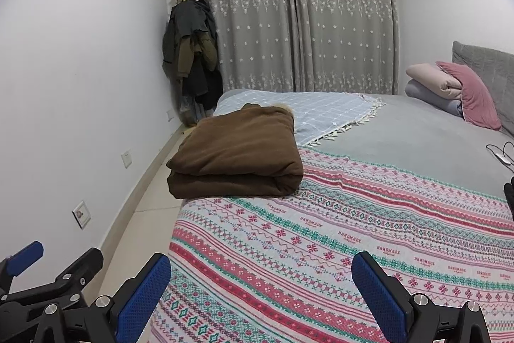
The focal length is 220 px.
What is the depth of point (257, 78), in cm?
208.2
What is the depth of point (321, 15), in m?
1.700
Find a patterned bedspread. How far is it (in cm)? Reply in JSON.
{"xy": [261, 314], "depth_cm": 23.0}
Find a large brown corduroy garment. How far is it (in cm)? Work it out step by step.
Position in the image: (244, 152)
Edges: (177, 152), (297, 149)
Size in the image = √((297 - 177)² + (152 - 149)²) = 120 px
Actual size ≈ 24.9 cm
Depth = focal length × actual size / size in the image = 220 × 24.9 / 120 = 45.6 cm
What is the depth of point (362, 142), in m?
0.647
